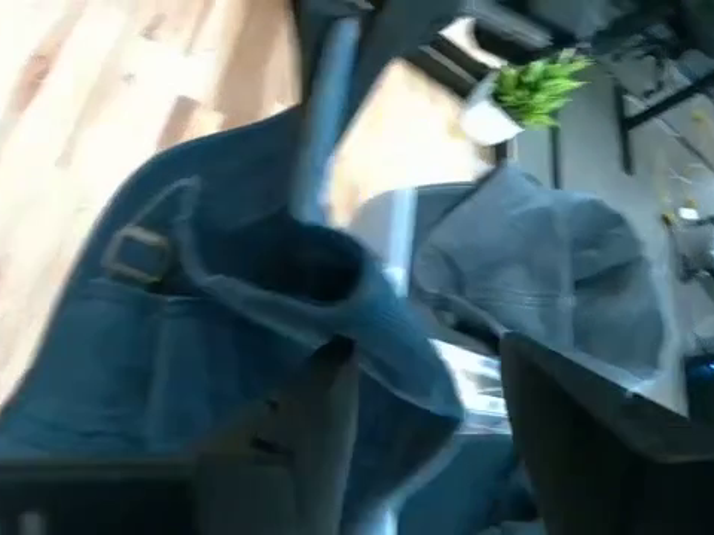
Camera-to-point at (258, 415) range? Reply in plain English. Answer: The point at (258, 415) has a depth from the camera of 6.8 centimetres.
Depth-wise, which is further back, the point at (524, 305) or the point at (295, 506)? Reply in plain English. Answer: Between the point at (524, 305) and the point at (295, 506), the greater distance from the camera belongs to the point at (524, 305).
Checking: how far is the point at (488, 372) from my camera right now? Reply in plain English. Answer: The estimated depth of the point at (488, 372) from the camera is 34.4 centimetres.
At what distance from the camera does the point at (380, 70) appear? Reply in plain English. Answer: Seen from the camera, the point at (380, 70) lies at a depth of 18.5 centimetres.
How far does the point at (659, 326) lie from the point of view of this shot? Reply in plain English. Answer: The camera sees the point at (659, 326) at a depth of 39.4 centimetres.
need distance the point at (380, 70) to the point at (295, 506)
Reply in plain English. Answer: Measured point to point, the point at (380, 70) and the point at (295, 506) are 16.5 centimetres apart.
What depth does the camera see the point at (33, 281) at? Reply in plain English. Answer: The distance between the camera and the point at (33, 281) comes out to 34.9 centimetres.
